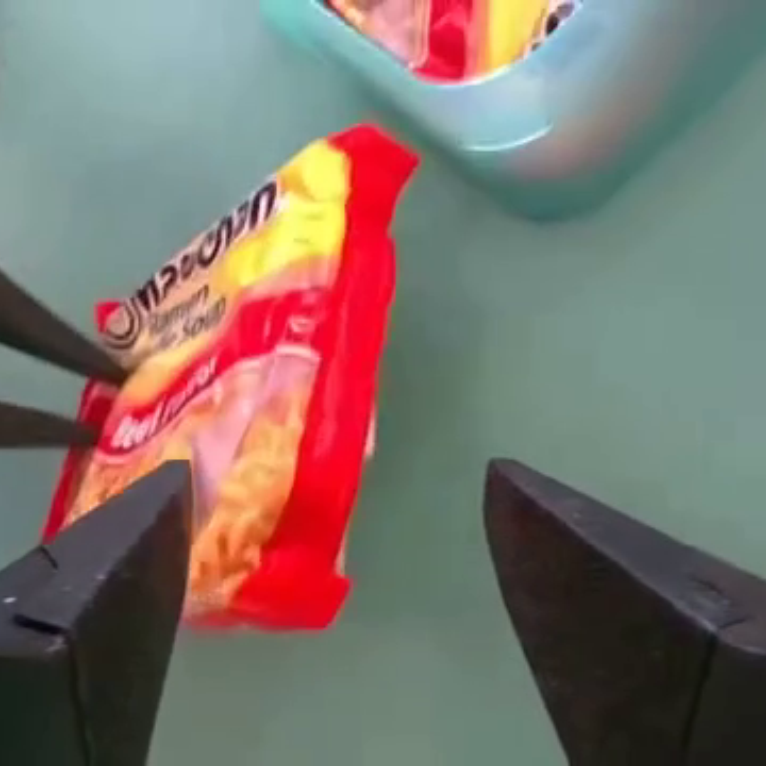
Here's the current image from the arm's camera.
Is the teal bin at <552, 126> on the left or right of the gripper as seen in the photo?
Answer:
Right.
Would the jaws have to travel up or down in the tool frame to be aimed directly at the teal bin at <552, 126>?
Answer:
Up.
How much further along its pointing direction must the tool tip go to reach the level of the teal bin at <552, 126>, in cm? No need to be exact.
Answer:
6 cm.
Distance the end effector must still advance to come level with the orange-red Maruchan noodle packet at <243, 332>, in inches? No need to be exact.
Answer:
3 in.
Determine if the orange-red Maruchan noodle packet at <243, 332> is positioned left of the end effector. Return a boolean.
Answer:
True
